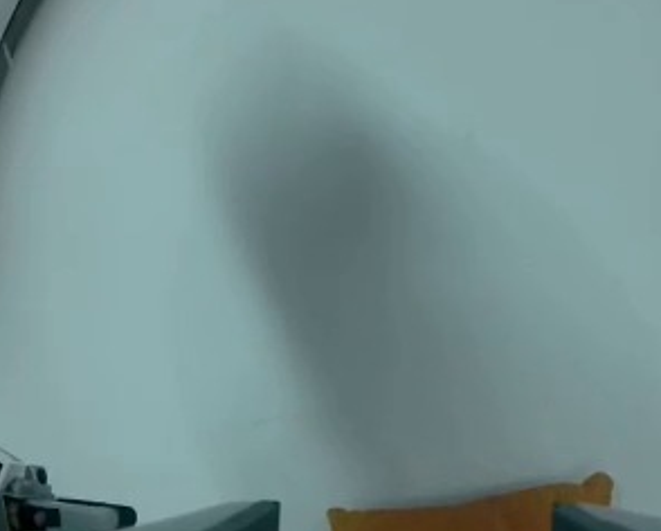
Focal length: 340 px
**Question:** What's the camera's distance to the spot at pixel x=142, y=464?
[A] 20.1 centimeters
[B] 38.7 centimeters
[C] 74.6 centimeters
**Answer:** [C] 74.6 centimeters

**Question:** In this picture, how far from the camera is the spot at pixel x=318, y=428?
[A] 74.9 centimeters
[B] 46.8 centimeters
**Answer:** [B] 46.8 centimeters

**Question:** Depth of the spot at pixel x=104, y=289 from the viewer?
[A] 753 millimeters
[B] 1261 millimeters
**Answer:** [A] 753 millimeters

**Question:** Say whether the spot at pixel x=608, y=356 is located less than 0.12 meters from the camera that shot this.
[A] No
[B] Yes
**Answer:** [A] No

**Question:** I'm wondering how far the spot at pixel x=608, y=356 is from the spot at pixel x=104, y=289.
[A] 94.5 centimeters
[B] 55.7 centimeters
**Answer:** [A] 94.5 centimeters

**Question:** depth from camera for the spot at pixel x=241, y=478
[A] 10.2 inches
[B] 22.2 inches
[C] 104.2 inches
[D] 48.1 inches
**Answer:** [B] 22.2 inches

